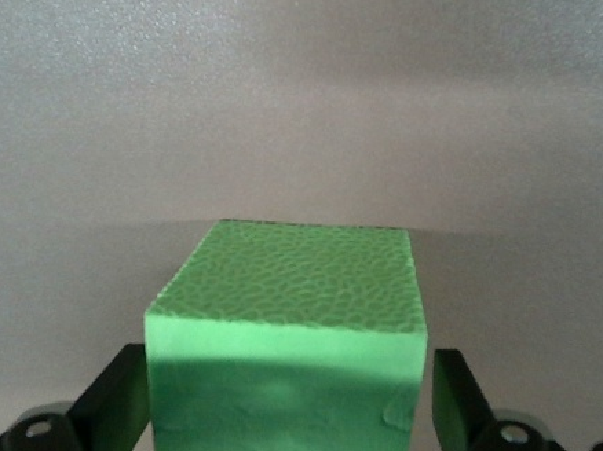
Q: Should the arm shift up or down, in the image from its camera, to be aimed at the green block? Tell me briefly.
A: Shift up, then it points at the green block.
